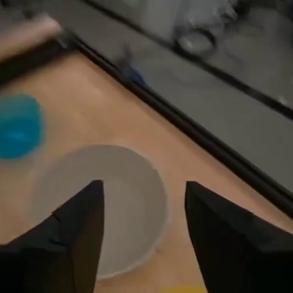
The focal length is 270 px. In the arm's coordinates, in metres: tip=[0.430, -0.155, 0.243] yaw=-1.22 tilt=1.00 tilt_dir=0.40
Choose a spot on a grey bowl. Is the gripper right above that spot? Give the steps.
Grey bowl: at (134, 202)
Spot straight below the gripper: (142, 290)
Error right in the picture: about -0.005 m
Error up in the picture: about 0.108 m
Picture right, in the arm's axes = (cos(yaw), sin(yaw)) = (cos(-1.22), sin(-1.22)) = (0.344, -0.939)
Picture up, in the arm's axes = (-sin(yaw), cos(yaw)) = (0.939, 0.344)
Move = error right * picture right + error up * picture up = -0.005 * (0.344, -0.939) + 0.108 * (0.939, 0.344) = (0.100, 0.042) m
Target = tip + move = (0.430, -0.155) + (0.100, 0.042) = (0.530, -0.113) m
Distance to move = sqrt(0.100^2 + 0.042^2) = 0.108 m
Lined up (within 0.02 m)? 0.108 >= 0.02, so no
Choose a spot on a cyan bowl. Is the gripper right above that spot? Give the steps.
Cyan bowl: at (9, 128)
Spot straight below the gripper: (142, 290)
Error right in the picture: about -0.202 m
Error up in the picture: about 0.230 m
Picture right, in the arm's axes = (cos(yaw), sin(yaw)) = (cos(-1.22), sin(-1.22)) = (0.344, -0.939)
Picture up, in the arm's axes = (-sin(yaw), cos(yaw)) = (0.939, 0.344)
Move = error right * picture right + error up * picture up = -0.202 * (0.344, -0.939) + 0.230 * (0.939, 0.344) = (0.146, 0.269) m
Target = tip + move = (0.430, -0.155) + (0.146, 0.269) = (0.576, 0.114) m
Distance to move = sqrt(0.146^2 + 0.269^2) = 0.306 m
Lined up (within 0.02 m)? 0.306 >= 0.02, so no
